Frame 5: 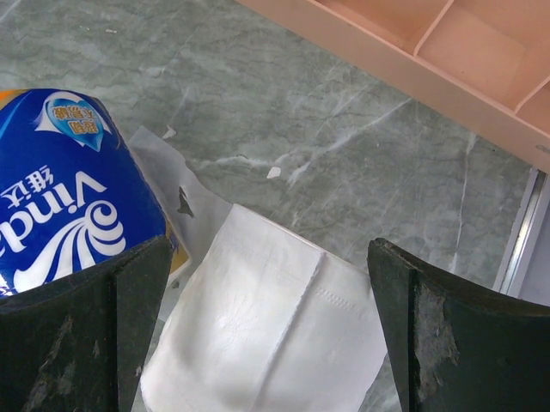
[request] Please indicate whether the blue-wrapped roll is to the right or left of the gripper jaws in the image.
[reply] left
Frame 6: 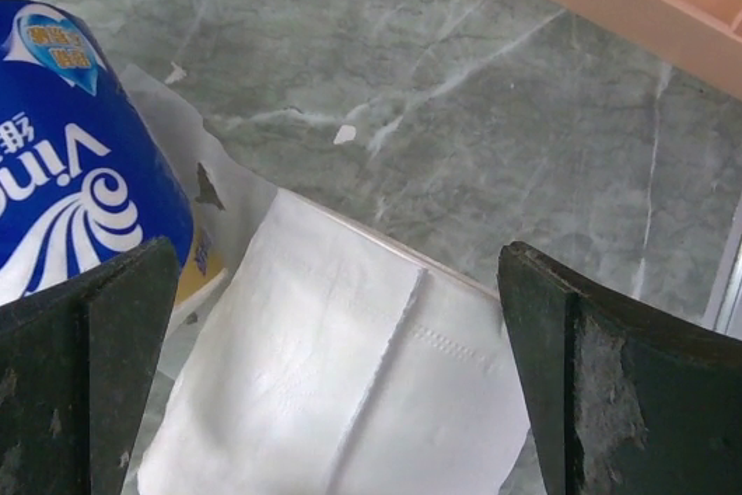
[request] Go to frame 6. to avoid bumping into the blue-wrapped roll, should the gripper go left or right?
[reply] right
